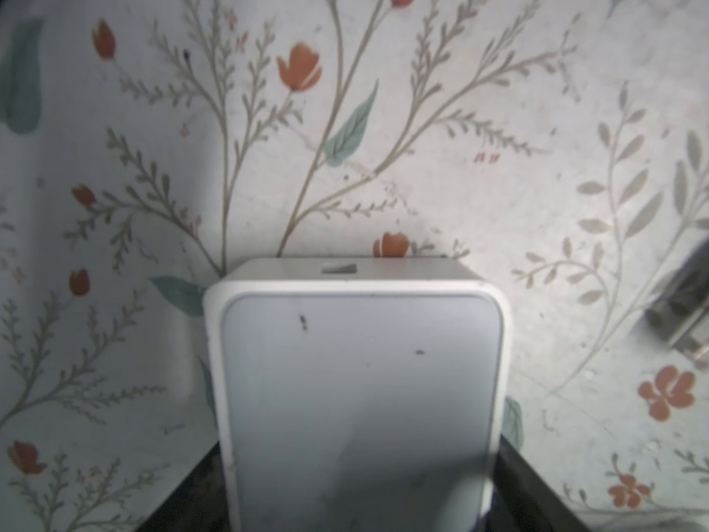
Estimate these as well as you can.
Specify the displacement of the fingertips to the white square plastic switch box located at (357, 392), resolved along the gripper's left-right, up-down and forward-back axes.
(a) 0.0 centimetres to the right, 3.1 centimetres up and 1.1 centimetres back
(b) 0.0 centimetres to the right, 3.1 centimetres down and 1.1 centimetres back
a
